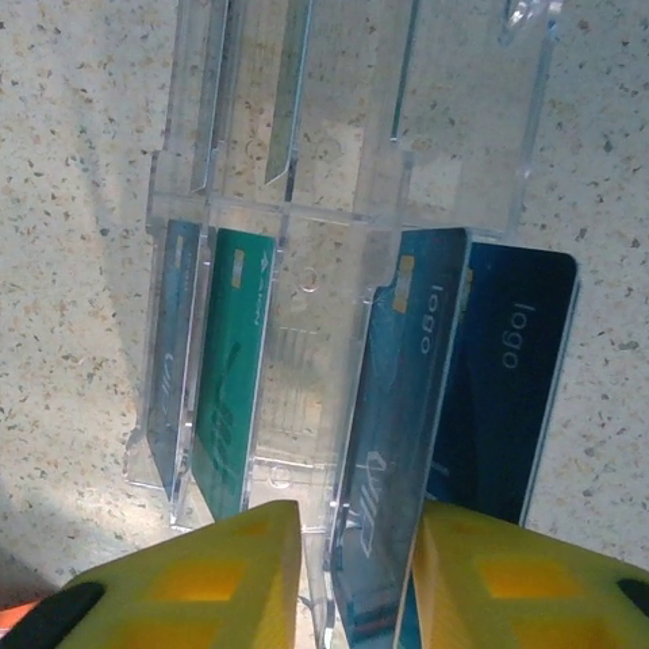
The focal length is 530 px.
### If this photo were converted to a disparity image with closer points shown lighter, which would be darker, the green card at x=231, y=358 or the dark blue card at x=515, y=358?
the green card

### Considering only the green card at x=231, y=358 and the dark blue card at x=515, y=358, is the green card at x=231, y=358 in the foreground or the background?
the background

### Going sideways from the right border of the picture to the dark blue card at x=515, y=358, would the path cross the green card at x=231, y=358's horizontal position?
no

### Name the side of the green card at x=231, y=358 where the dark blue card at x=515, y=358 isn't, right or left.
left

